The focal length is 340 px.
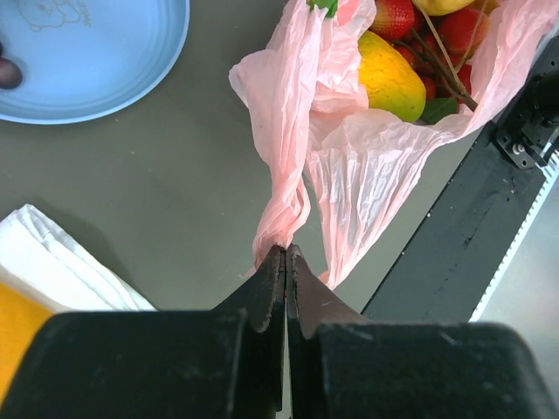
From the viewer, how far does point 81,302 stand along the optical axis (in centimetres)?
22.8

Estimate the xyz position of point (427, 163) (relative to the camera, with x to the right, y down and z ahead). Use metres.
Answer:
(0.159, -0.051, 0.376)

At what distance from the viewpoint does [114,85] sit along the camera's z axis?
0.264m

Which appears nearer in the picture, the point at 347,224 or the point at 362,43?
the point at 347,224

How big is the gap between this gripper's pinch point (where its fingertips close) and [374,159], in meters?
0.059

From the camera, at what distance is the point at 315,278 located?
4.26 inches

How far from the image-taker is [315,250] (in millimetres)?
324

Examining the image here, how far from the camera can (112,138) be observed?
0.878 feet

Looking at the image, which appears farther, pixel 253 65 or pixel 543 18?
pixel 543 18

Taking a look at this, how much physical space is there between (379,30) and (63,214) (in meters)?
0.299

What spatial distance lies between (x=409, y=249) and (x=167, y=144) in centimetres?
26.0

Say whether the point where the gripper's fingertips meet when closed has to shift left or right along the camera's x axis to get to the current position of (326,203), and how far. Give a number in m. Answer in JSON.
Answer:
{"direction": "right", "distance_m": 0.018}

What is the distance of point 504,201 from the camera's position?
0.406 meters

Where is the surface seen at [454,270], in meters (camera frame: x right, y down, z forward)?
(0.189, 0.067, 0.375)

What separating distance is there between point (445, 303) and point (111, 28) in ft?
1.343

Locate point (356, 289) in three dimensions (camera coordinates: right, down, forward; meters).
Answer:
(0.072, 0.079, 0.338)

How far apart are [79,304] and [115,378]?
23.6cm

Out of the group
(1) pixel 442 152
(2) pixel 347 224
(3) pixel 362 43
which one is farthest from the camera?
(1) pixel 442 152

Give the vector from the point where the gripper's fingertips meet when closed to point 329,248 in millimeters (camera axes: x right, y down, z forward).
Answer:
(20, -2, 4)

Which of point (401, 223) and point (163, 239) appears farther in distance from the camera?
point (401, 223)

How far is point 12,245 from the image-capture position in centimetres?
21.8

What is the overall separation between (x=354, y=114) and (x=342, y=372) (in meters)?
0.172

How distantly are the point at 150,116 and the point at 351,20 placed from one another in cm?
17.6

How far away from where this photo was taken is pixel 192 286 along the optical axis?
284 millimetres

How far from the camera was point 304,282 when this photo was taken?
0.103 m

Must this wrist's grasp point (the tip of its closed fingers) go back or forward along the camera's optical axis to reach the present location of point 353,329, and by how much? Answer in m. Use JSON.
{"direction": "back", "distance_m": 0.115}

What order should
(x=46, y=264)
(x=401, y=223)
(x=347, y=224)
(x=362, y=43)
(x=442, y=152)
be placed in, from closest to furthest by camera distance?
(x=347, y=224), (x=46, y=264), (x=362, y=43), (x=401, y=223), (x=442, y=152)
